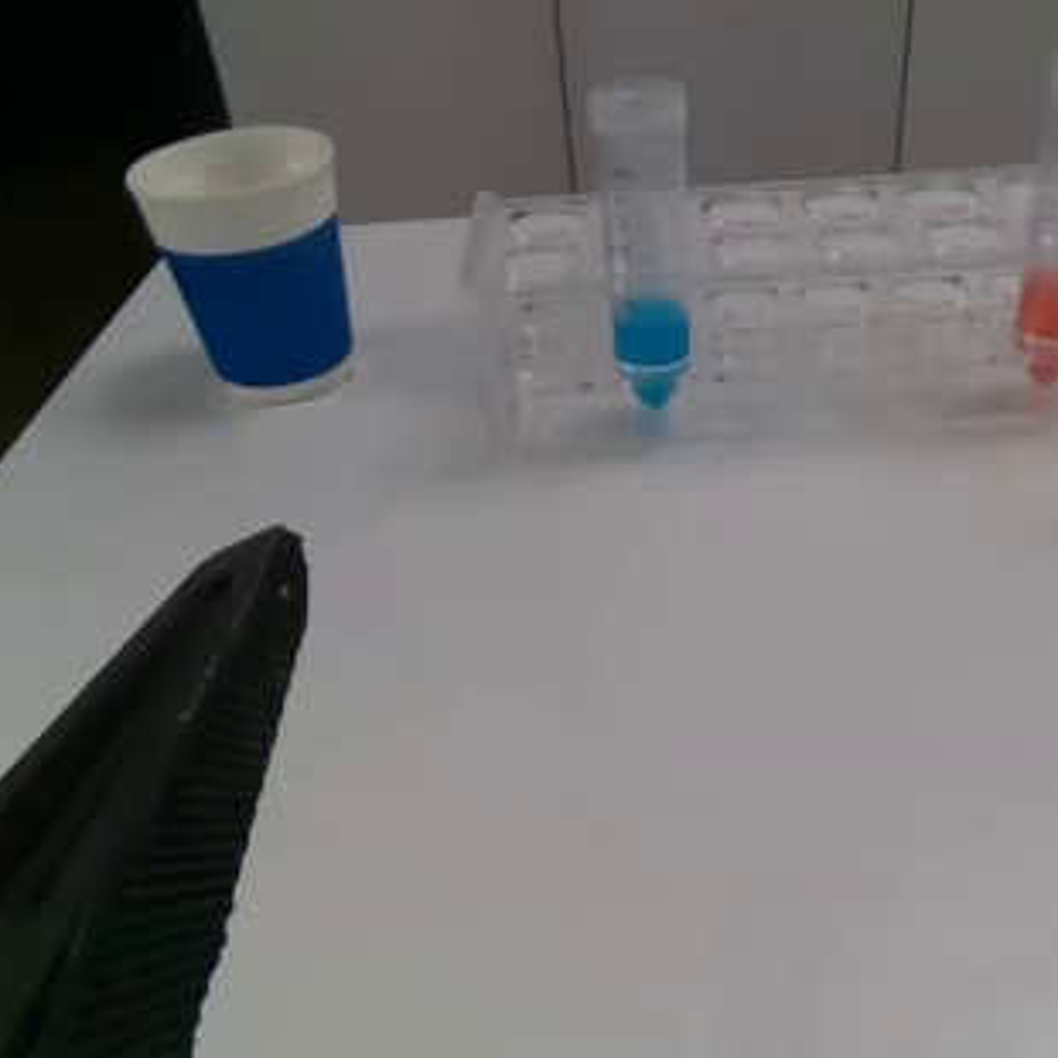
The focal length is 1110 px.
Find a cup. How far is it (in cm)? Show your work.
Position in the image: (267, 325)
Edges: (227, 133), (252, 398)
Apparent size = sqrt((252 - 227)**2 + (398 - 133)**2) = 266 px
Real size ~ 10.6 cm
Depth = focal length * real size / apparent size = 1110 * 10.6 / 266 = 44.2 cm
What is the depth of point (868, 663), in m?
0.325
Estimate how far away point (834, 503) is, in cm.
38.4
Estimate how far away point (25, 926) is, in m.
0.071
